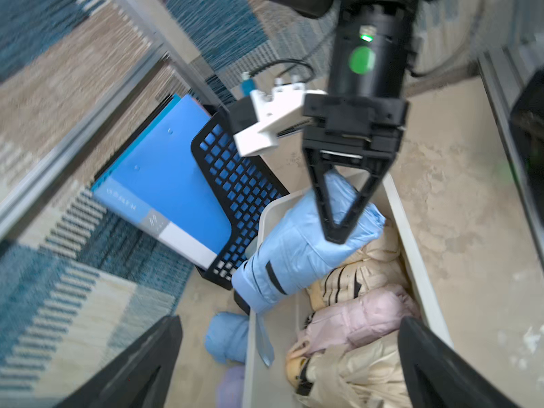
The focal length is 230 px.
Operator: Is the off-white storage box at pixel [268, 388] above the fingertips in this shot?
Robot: No.
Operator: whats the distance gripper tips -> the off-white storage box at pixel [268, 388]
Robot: 0.217 m.
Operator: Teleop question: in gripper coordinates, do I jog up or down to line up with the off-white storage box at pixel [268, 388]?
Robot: Down.
